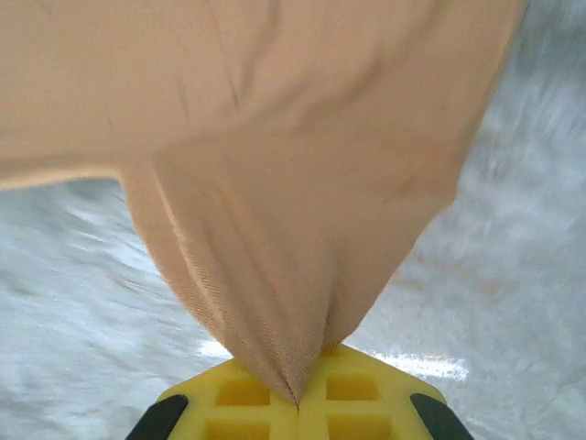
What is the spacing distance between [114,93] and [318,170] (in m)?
0.15

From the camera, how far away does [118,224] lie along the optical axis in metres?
0.25

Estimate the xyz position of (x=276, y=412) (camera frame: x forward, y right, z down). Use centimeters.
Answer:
(5.9, -0.3, 3.2)

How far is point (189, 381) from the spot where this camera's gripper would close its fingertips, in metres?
0.03

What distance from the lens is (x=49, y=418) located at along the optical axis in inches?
11.05

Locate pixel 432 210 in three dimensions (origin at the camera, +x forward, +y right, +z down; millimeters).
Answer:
(193, 75, -5)

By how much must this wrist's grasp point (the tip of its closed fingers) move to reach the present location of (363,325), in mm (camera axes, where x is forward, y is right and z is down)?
(117, 39, 27)

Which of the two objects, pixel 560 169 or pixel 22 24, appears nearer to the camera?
pixel 560 169

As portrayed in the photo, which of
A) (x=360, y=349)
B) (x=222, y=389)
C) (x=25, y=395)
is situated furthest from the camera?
(x=25, y=395)

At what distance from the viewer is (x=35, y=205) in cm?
26.8

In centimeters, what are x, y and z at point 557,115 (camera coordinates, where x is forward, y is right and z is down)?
(17.7, 13.1, -5.2)

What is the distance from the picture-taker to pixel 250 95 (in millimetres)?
216

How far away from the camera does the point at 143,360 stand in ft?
0.83

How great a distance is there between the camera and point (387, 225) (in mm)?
187

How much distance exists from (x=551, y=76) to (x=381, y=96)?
0.08 meters

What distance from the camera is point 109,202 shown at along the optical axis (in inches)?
9.85

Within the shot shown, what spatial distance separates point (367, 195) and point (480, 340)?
101 mm

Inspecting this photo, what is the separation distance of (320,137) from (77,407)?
272 millimetres

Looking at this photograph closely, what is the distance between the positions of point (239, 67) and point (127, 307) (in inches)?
7.10

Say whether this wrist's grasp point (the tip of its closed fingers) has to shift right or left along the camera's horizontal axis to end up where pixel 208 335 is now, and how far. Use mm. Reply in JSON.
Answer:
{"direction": "left", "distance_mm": 58}

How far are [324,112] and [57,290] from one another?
237 mm

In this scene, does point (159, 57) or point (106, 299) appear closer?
point (159, 57)

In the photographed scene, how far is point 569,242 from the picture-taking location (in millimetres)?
179

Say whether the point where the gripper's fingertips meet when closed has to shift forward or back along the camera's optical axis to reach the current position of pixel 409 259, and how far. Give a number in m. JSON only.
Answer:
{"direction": "forward", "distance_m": 0.107}

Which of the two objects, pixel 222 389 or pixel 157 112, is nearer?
pixel 222 389

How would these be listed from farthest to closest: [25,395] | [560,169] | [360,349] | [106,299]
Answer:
[25,395] → [106,299] → [360,349] → [560,169]

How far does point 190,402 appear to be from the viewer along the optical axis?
62mm
